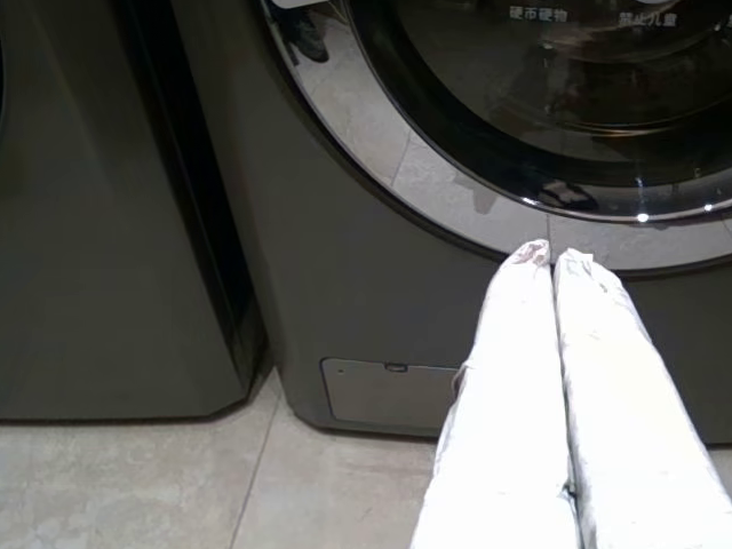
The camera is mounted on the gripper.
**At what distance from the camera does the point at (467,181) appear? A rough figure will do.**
23 inches

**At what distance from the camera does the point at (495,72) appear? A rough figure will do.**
22 inches

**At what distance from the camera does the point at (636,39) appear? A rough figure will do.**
20 inches

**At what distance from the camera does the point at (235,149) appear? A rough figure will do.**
25 inches

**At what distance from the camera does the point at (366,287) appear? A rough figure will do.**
28 inches

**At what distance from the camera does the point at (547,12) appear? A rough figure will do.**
20 inches

